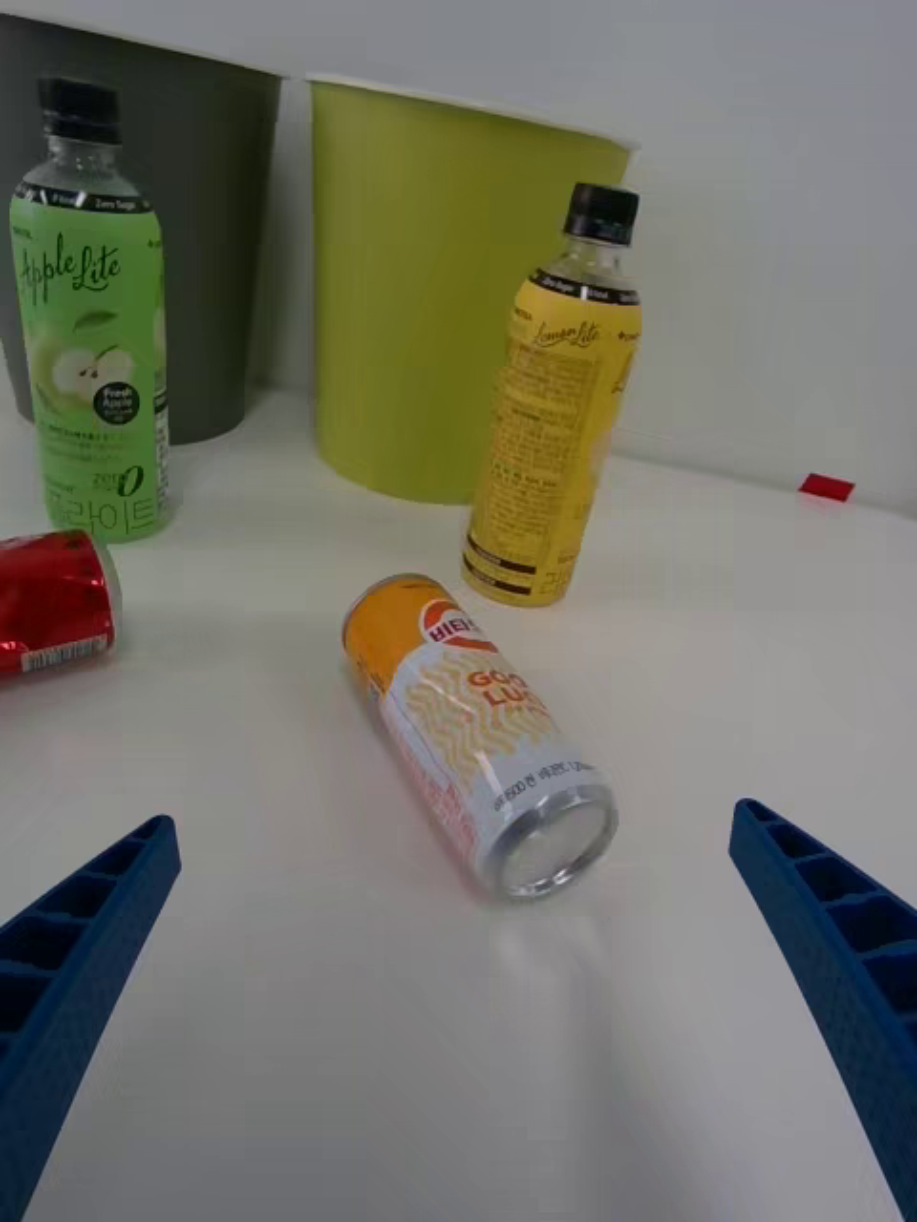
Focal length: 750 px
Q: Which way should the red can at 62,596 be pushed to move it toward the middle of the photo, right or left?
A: right
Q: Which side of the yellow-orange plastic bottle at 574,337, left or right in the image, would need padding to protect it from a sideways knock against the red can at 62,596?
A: left
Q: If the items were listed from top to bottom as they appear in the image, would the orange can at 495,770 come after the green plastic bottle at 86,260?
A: yes
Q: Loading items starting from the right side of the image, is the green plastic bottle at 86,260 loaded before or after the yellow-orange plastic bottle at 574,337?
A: after
